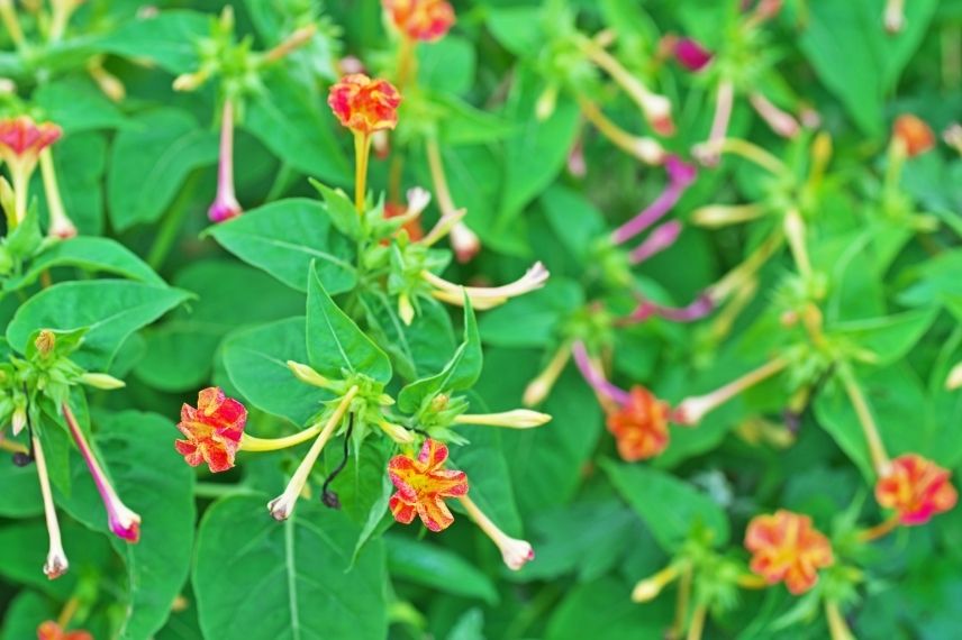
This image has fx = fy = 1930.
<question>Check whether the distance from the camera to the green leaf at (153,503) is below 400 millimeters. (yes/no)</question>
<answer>No.</answer>
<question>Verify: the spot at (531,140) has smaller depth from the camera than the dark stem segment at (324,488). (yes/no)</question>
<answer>No.</answer>
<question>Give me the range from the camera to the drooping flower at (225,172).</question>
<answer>The photo places the drooping flower at (225,172) at a depth of 595 millimeters.</answer>
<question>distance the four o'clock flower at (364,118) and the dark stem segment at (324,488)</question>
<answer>The Euclidean distance from the four o'clock flower at (364,118) to the dark stem segment at (324,488) measures 99 millimeters.</answer>
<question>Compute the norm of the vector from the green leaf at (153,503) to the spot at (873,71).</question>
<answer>Straight-line distance, the green leaf at (153,503) to the spot at (873,71): 327 millimeters.</answer>
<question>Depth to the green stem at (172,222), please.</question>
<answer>From the lens, the green stem at (172,222) is about 650 millimeters away.</answer>
